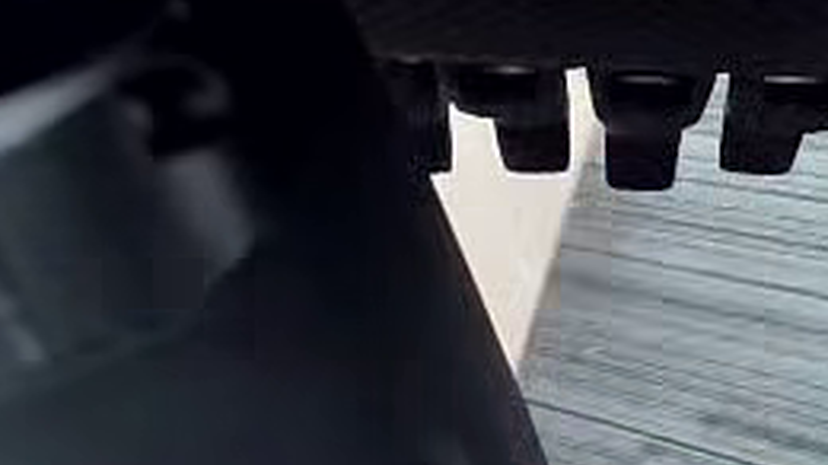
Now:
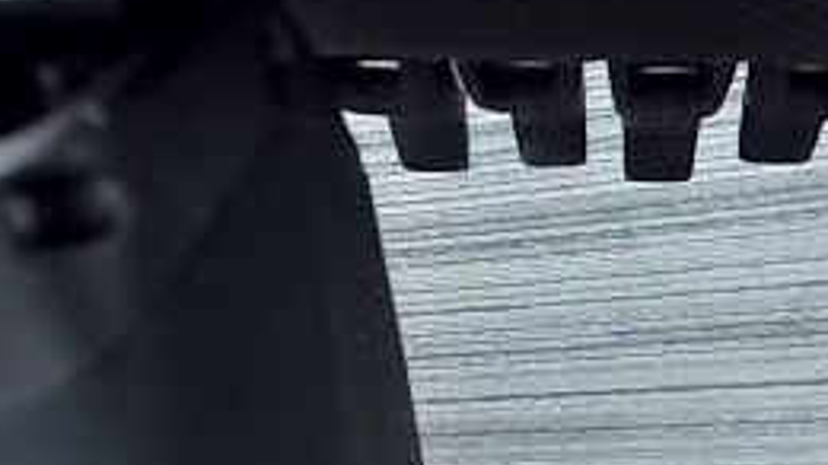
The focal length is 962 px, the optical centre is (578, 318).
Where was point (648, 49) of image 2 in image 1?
on the gripper
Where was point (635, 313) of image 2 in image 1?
out of view
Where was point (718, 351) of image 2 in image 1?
out of view
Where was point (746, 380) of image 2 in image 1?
out of view
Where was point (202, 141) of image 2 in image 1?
on the gripper
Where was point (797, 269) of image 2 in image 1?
out of view
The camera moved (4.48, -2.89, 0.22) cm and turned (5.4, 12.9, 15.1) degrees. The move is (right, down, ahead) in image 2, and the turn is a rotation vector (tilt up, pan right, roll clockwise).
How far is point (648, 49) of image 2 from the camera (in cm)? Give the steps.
Match in image 1: it moves with the camera, so can't triangulate
Depth ≈ 7.5 cm
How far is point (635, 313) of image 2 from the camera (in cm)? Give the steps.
Match in image 1: out of view, so can't triangulate
Depth ≈ 64.0 cm
